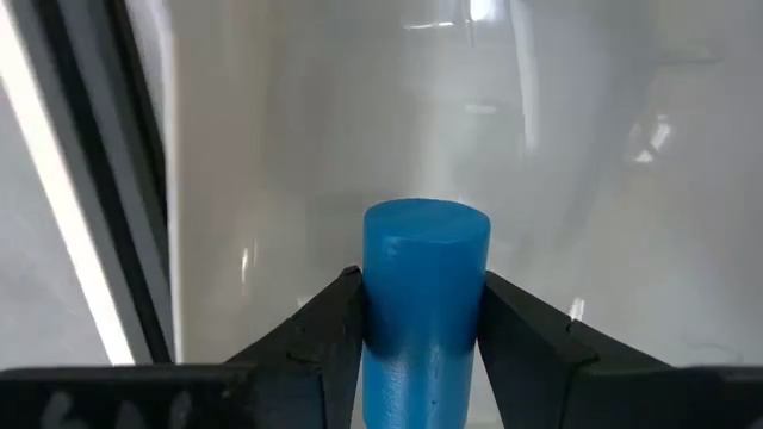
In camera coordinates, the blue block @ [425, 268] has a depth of nine centimetres.
